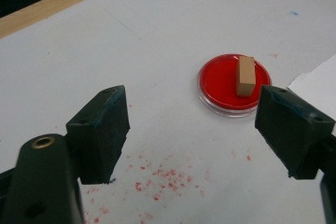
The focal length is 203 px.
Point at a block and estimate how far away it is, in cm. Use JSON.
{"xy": [247, 76], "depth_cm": 19.2}
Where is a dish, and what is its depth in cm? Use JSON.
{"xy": [220, 83], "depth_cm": 22.0}
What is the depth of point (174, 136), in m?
0.206
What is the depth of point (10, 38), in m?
0.301
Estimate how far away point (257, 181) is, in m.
0.180
